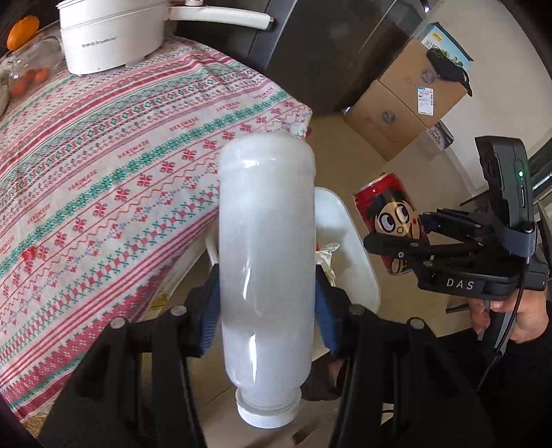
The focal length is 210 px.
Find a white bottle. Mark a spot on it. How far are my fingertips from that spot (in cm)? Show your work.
Where the fingertips would meet: pixel (267, 272), depth ≈ 13.1 cm
White bottle: pixel (267, 258), depth ≈ 9.3 cm
Ahead = object depth - fingertip depth = 9.3 - 13.1 = -3.8 cm
Right of the fingertips ≈ 0.0 cm
Down from the fingertips ≈ -1.6 cm
Straight-line distance = √(ahead² + right² + down²) = √((-3.8)² + 0.0² + (-1.6)²) = 4.1 cm
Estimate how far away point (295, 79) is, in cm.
52.2
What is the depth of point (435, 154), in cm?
145.3
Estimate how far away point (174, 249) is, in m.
0.183
